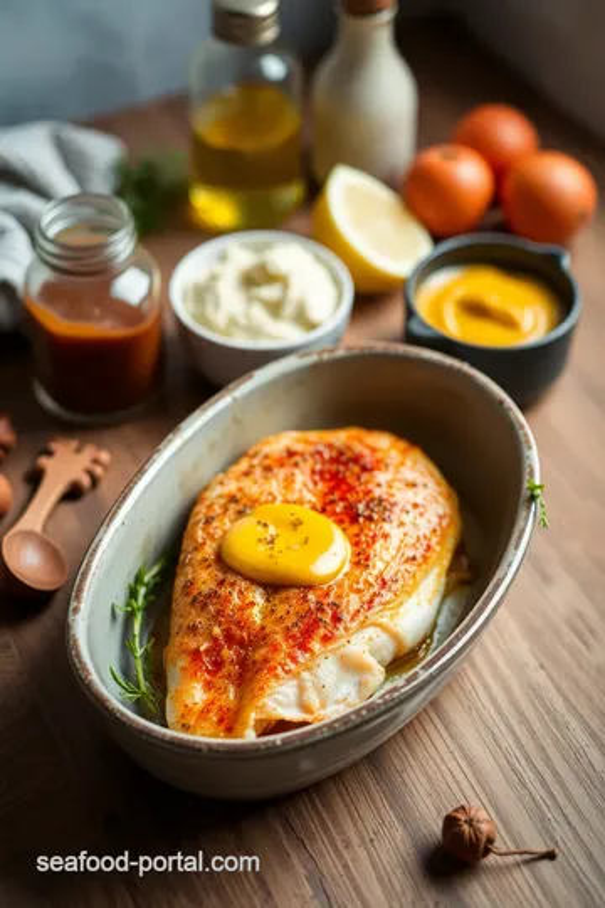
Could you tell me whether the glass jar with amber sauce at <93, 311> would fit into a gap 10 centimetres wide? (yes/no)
Yes.

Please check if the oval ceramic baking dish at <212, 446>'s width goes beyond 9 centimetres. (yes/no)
Yes.

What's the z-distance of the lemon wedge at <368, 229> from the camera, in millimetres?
942

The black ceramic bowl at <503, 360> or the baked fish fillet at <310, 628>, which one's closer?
baked fish fillet

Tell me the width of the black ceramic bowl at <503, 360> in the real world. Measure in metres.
0.086

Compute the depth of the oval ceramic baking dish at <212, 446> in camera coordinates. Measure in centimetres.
79.5

